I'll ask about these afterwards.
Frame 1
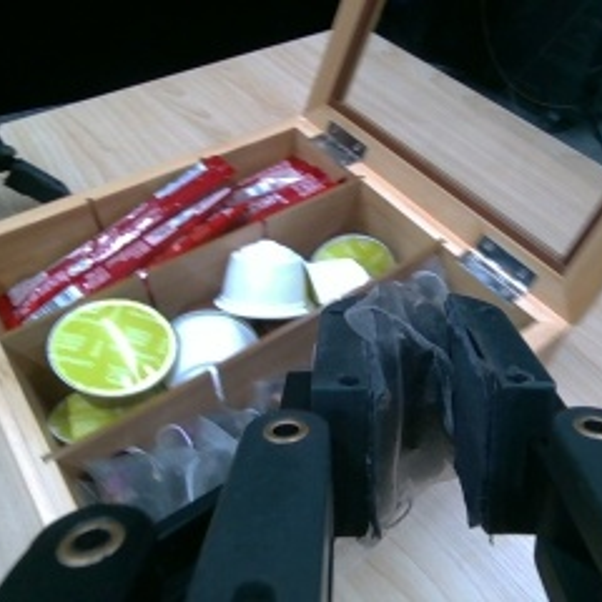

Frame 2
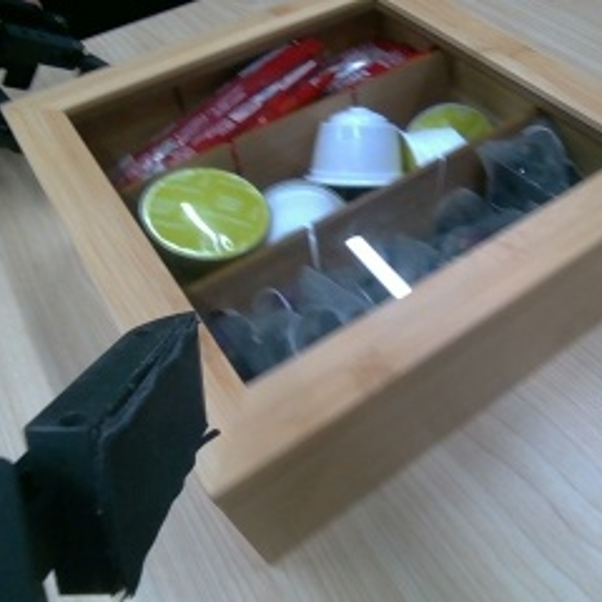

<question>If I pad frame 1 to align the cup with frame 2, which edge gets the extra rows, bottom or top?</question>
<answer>Bottom.</answer>
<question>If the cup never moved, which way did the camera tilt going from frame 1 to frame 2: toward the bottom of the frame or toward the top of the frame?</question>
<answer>Toward the bottom of the frame.</answer>
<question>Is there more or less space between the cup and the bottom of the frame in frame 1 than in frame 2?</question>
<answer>Less.</answer>
